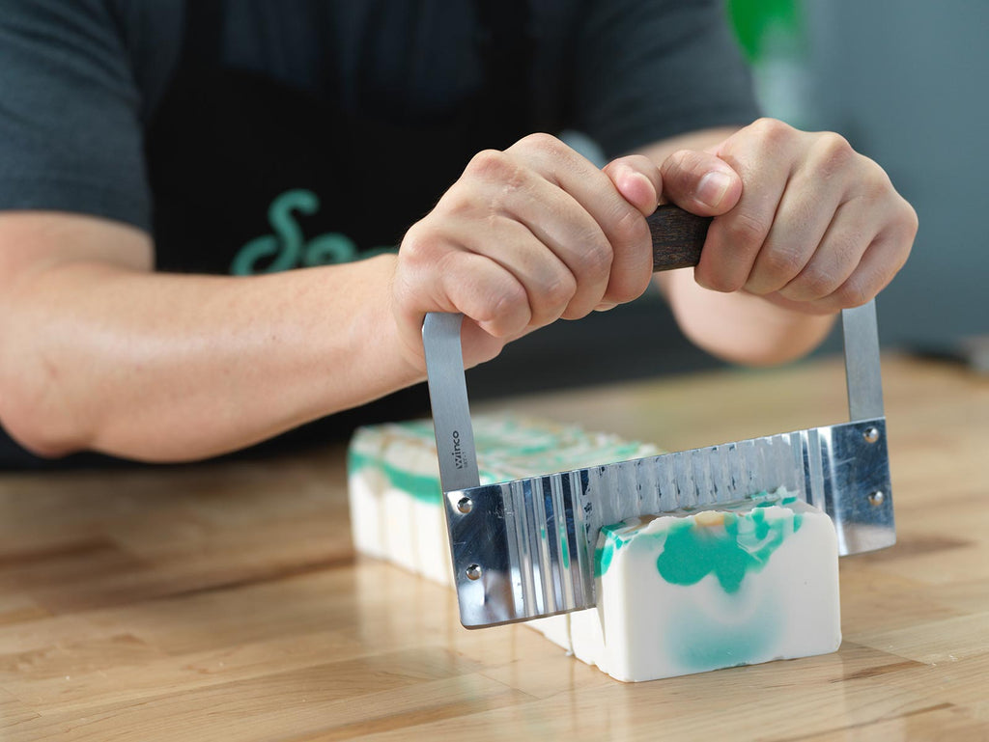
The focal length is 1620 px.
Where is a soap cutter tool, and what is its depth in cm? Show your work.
Pixel: (573, 506)
Edge pixels: (446, 518), (885, 423)
Size in pixels = sqrt((885 - 446)**2 + (518 - 423)**2) = 449 px
Real size ~ 17.0 cm
Depth = focal length * real size / size in pixels = 1620 * 17.0 / 449 = 61.3 cm
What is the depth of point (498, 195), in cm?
60.0
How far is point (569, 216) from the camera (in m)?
0.598
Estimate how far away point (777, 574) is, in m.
0.612
